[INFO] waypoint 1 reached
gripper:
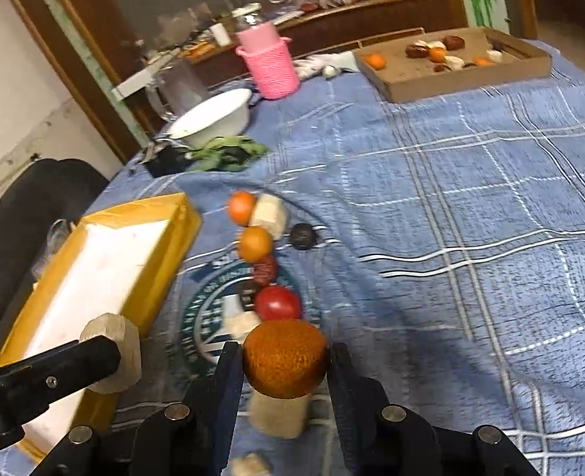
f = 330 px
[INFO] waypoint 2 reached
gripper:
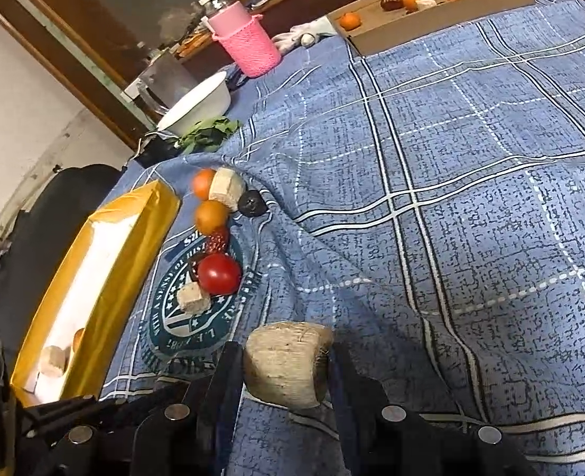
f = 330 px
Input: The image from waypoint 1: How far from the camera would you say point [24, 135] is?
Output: About 1051 millimeters.
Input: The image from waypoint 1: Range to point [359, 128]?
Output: About 383 millimeters.
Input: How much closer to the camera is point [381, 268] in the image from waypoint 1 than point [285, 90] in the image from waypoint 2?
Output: 195 millimeters.
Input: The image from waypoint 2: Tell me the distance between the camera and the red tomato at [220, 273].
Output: About 219 millimeters.
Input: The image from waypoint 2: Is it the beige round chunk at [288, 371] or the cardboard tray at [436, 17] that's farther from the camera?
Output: The cardboard tray.
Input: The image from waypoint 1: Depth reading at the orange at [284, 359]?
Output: About 108 millimeters.
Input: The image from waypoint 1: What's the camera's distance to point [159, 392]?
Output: About 224 millimeters.
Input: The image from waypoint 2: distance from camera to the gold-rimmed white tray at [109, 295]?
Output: About 278 millimeters.
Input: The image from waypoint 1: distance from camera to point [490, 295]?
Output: About 187 millimeters.
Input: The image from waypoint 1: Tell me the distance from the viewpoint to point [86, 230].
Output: About 433 millimeters.
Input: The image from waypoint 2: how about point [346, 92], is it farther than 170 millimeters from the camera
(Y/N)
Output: Y.
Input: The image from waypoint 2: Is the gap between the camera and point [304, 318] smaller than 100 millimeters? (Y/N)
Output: N.
